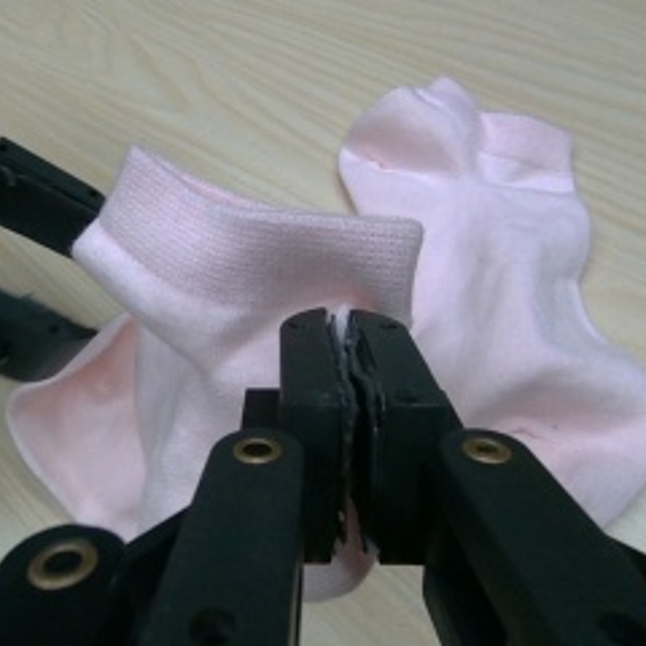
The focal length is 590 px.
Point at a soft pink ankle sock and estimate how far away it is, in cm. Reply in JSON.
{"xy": [448, 165], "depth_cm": 22.5}
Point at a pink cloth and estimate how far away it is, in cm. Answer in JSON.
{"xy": [211, 262], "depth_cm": 11.2}
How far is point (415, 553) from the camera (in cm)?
7.7
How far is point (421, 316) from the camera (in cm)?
20.5
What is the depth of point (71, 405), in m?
0.191
